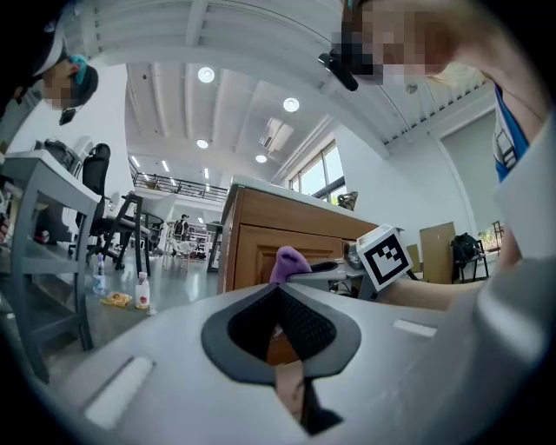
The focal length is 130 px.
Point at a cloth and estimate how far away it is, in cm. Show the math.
Position in the image: (288, 260)
Edge pixels: (279, 248), (290, 276)
Span in pixels = sqrt((290 - 279)^2 + (276 - 248)^2) = 30 px
Physical span: about 5.2 cm
Depth = focal length * physical span / span in pixels = 130 * 5.2 / 30 = 22.5 cm
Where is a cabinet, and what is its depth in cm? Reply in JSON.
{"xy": [261, 232], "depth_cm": 24.5}
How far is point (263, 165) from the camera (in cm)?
649.0
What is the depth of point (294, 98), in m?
3.112
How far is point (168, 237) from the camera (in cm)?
161.7
